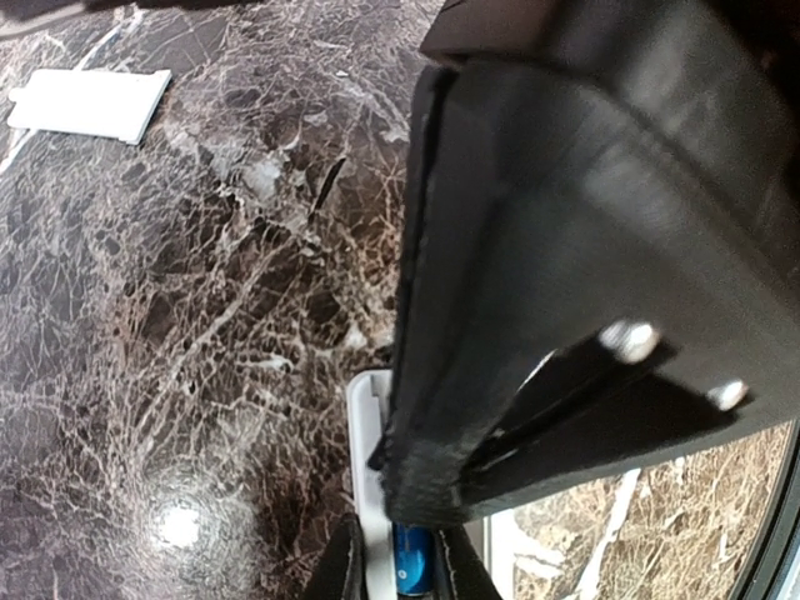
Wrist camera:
Query: Locate the cover and estimate the distance from the camera (meters). (Use "N/A" if it's out of view.)
Result: x=88, y=104, 0.106 m
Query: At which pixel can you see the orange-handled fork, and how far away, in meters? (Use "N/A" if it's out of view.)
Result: N/A
Query: Point to a blue battery. (Use "N/A" if it's out of view.)
Result: x=411, y=558
